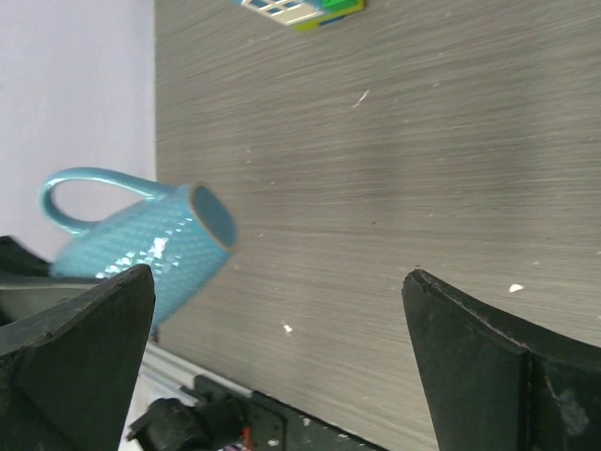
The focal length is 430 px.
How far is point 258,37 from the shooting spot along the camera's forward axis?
22.09 inches

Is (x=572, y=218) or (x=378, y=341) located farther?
(x=378, y=341)

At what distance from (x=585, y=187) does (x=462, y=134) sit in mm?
107

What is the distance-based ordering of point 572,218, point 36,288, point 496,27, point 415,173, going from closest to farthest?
point 36,288 → point 572,218 → point 496,27 → point 415,173

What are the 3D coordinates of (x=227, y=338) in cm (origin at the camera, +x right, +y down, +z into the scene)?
(-10.9, 16.7, 63.0)

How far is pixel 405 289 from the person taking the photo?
15.0 cm

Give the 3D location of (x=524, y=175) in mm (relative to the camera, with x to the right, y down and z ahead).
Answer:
(185, -42, 357)

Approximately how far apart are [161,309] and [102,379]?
0.16 m

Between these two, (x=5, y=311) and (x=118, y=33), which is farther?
(x=118, y=33)

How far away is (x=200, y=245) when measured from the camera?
247 mm

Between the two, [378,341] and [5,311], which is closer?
[5,311]

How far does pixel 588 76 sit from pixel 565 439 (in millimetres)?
346

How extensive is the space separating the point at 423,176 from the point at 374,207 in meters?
0.06

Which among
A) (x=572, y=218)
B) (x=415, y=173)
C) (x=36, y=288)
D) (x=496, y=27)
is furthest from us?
(x=415, y=173)

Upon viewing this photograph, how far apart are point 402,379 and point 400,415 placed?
3.9 centimetres

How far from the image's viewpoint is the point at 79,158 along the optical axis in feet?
2.37

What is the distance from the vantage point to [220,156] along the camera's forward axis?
0.62 metres

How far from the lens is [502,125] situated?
36.7cm

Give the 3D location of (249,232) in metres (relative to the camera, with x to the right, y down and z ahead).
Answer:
(-0.071, 0.010, 0.587)

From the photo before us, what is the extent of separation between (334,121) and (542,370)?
1.433 ft

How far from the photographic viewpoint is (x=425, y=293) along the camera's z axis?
0.420 feet

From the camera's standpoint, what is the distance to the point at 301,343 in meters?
0.53

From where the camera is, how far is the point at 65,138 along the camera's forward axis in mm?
702
